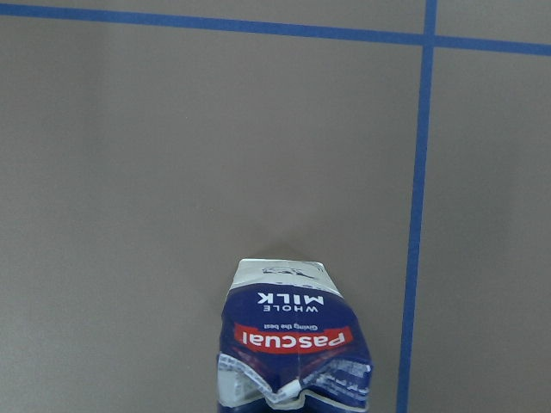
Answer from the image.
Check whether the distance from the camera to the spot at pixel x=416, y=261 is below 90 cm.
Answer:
yes
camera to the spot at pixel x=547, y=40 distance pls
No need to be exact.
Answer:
36 cm
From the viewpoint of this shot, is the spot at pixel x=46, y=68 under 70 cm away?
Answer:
yes
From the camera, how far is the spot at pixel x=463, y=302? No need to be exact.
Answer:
36 cm
